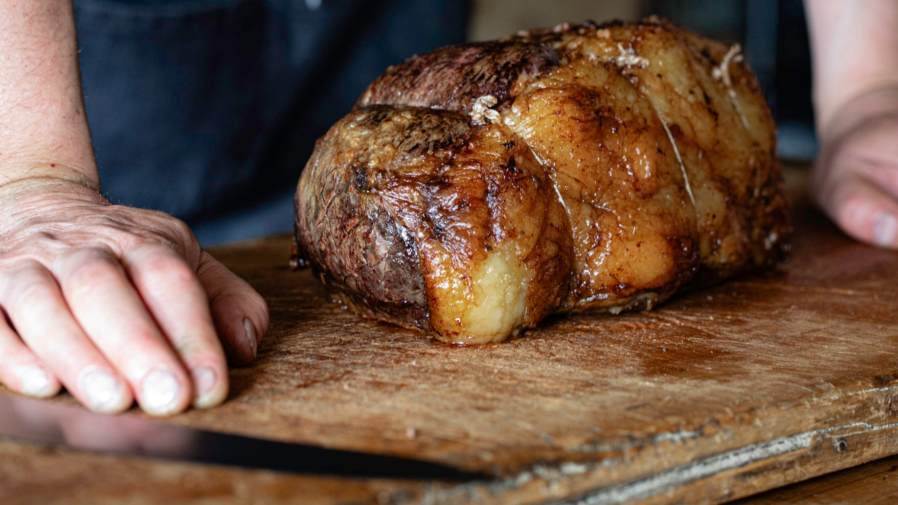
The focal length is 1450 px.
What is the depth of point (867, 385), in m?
0.575
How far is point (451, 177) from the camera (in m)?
0.626
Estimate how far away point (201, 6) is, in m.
0.910
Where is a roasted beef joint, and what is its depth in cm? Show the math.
Pixel: (542, 182)
Edges: (296, 223), (773, 141)
Apparent size = √((773 − 296)² + (223 − 141)²) = 484 px
True size ≈ 22.0 cm
Distance from the camera = focal length × true size ÷ apparent size = 1450 × 22.0 ÷ 484 = 65.9 cm
